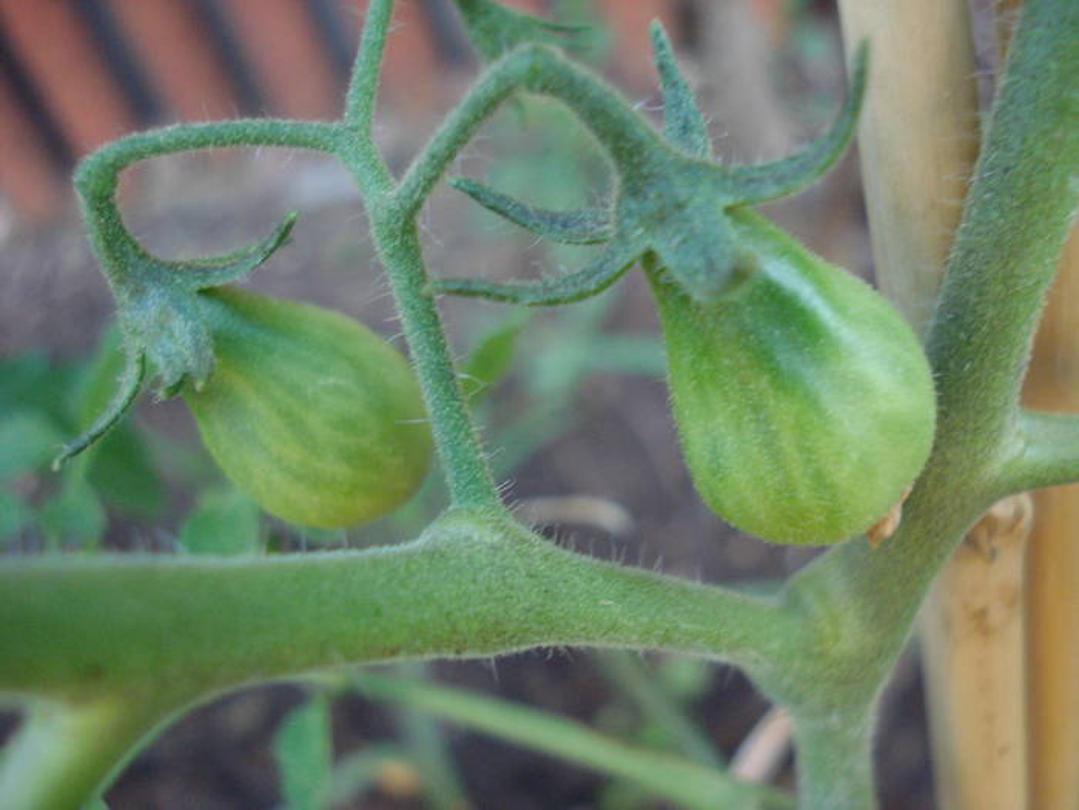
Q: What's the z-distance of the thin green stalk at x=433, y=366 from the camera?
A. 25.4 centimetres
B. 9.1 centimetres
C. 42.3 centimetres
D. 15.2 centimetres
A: D
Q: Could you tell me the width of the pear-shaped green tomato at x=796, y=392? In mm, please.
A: 21 millimetres
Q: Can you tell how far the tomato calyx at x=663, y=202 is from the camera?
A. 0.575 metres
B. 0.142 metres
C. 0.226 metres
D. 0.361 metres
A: B
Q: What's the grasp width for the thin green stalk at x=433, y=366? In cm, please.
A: 0.3 centimetres
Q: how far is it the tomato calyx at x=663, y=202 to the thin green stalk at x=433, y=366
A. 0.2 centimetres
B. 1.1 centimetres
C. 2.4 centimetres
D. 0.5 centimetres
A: C
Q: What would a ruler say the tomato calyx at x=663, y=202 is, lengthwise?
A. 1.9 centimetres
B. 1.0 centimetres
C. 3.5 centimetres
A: C
